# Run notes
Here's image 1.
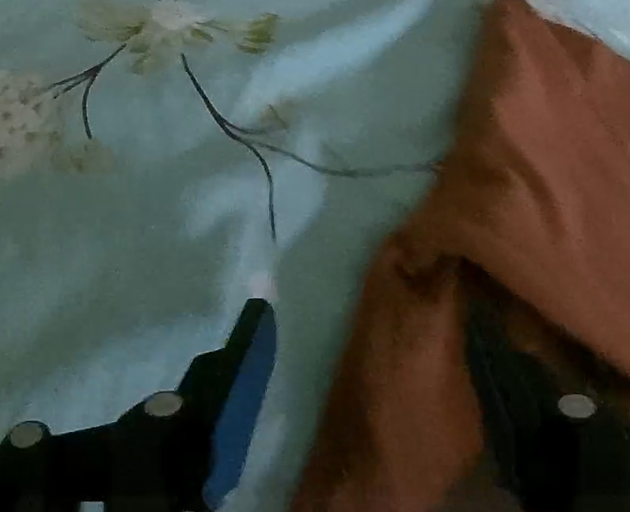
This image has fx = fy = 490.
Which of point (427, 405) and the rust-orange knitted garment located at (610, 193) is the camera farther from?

the rust-orange knitted garment located at (610, 193)

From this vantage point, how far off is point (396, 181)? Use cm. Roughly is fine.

19 cm

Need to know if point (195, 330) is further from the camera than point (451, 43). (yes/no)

no

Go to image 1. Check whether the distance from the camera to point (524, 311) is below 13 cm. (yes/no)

no

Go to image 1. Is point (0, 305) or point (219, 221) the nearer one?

point (0, 305)

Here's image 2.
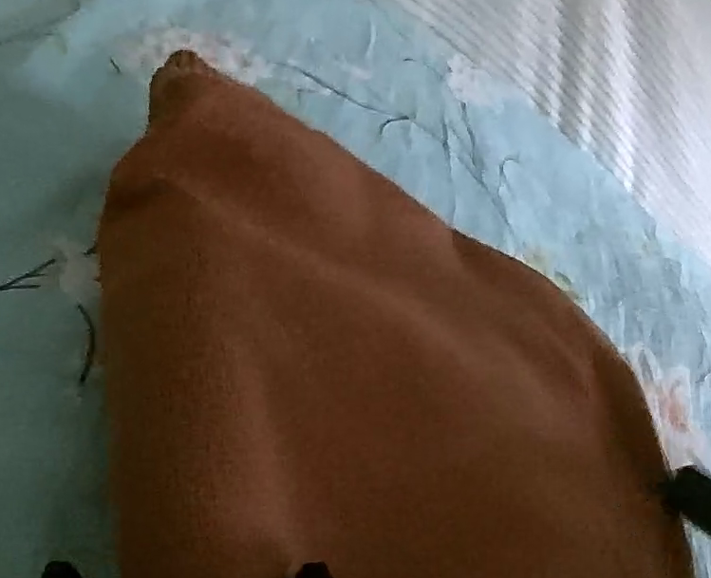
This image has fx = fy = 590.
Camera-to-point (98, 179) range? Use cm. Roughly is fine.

20 cm

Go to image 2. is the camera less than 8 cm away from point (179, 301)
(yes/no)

no

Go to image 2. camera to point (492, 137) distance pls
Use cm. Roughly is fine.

43 cm

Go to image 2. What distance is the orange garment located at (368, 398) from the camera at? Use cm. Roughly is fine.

16 cm

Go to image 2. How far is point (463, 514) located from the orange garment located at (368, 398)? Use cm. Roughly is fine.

4 cm

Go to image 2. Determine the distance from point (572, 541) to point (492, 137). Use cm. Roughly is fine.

33 cm

